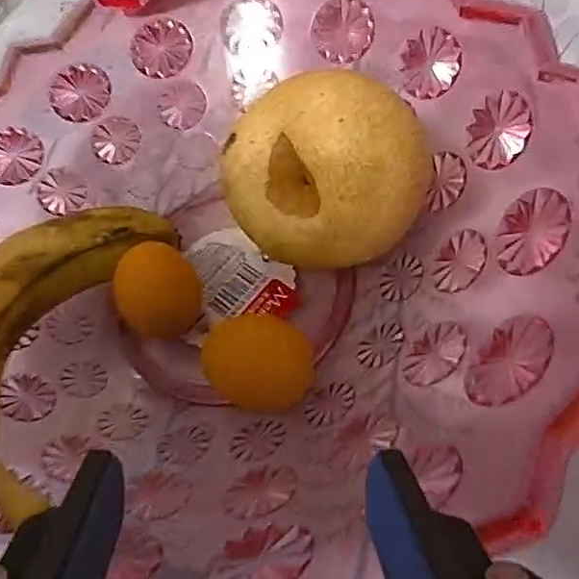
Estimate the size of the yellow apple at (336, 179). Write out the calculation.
True size ~ 6.6 cm
Edge pixels: (257, 100), (398, 241)
Apparent size = sqrt((398 - 257)**2 + (241 - 100)**2) = 199 px
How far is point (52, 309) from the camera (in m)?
0.22
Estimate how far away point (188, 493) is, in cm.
17.4
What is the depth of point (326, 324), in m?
0.21
